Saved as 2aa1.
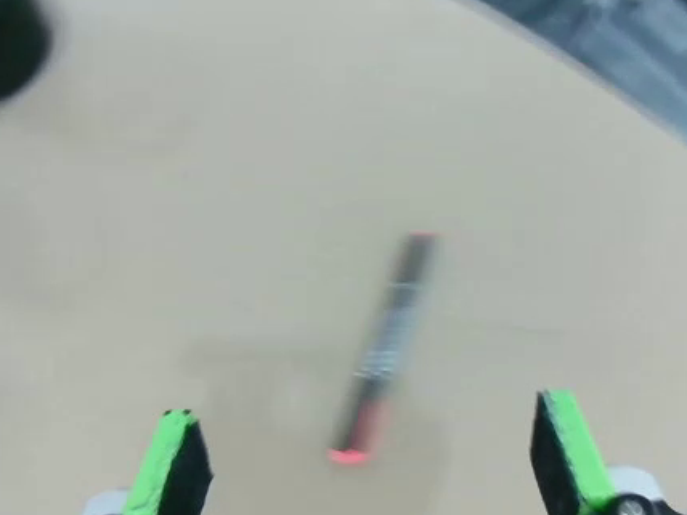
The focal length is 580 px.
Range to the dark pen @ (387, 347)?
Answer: about 31.3cm
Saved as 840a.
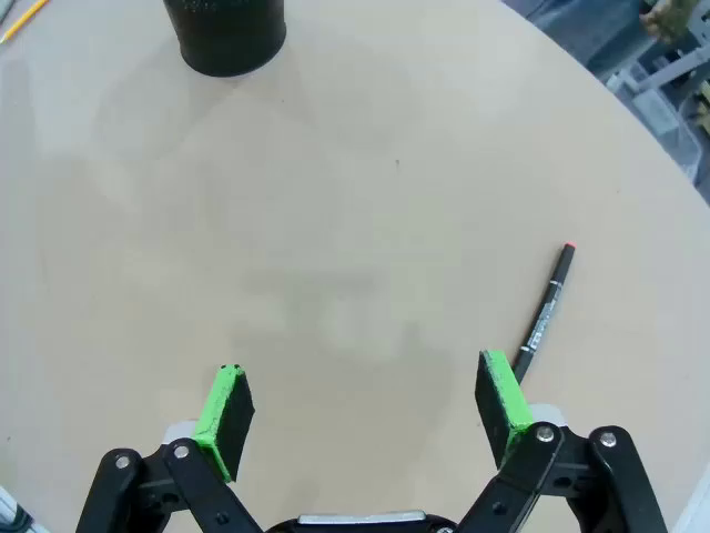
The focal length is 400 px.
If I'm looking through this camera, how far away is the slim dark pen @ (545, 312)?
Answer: about 25.7cm
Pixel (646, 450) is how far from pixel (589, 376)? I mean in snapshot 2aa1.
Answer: about 6.9cm
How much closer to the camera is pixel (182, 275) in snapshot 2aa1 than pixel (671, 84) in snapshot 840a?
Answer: 97.4cm
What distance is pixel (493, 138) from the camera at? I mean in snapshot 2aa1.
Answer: about 35.3cm
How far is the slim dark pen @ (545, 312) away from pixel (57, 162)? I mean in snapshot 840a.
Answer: about 36.7cm
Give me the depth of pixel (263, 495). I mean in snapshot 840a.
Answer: about 23.1cm
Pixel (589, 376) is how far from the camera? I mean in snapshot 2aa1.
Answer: about 33.3cm
